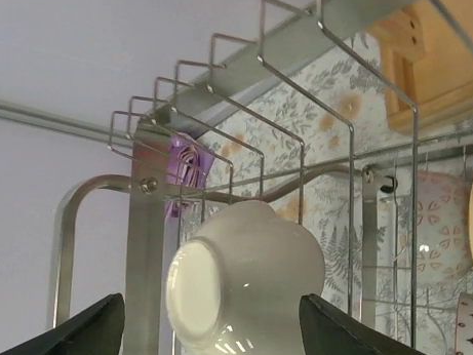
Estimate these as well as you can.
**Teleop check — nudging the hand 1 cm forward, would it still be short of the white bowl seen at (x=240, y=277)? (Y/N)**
Y

